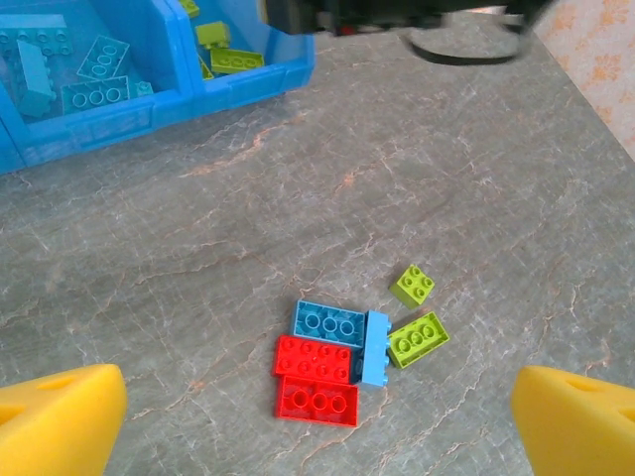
Query: How deep is the light blue brick at (80, 96) relative to the fingertips, in the gripper's pointing direction?
Result: 31.5 cm
Query: How much lateral travel brings the tool tip in line with the yellow-green brick at (413, 287)?
Result: right by 9.5 cm
Query: Approach-axis distance from fingertips to the yellow-green brick at (413, 287), please.
Result: 26.3 cm
Query: How far is the light blue brick at (80, 96) displaced vertically from the end effector's aim, in the end effector frame?
Result: up by 3.4 cm
Query: L/R offset to the light blue brick at (80, 96) from the tips?
Result: left by 22.5 cm
